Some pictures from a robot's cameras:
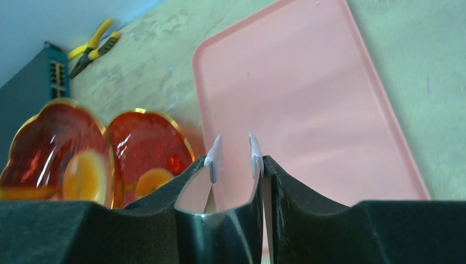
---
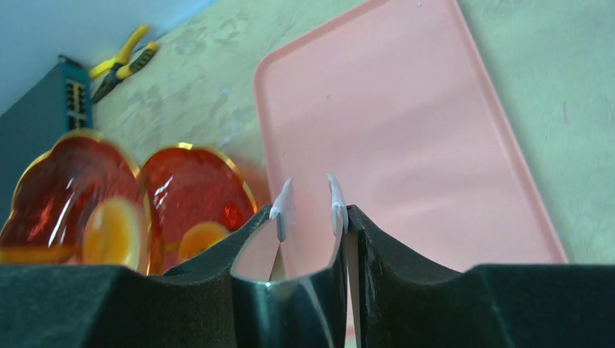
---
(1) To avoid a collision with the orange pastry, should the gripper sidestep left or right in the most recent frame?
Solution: Right.
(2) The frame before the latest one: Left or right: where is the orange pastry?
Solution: Left.
